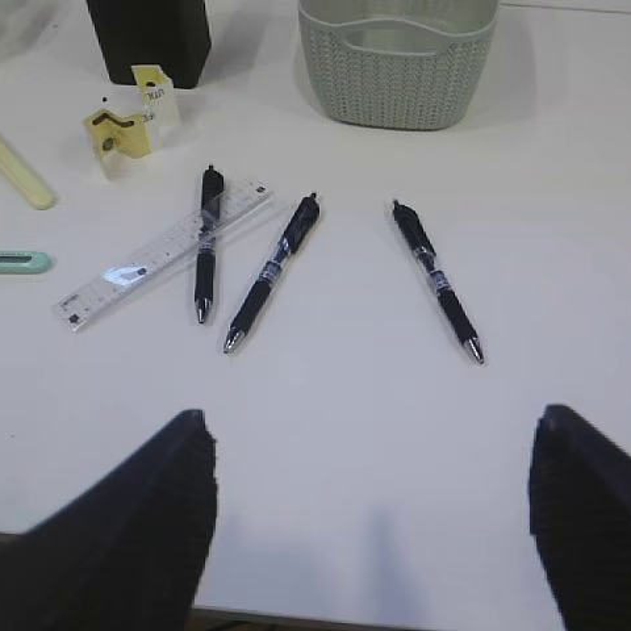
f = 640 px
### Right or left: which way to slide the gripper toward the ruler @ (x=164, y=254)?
My answer: left.

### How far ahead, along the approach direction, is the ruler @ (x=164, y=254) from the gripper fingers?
It's 308 millimetres.

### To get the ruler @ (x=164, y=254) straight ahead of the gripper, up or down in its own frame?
You'd move down.

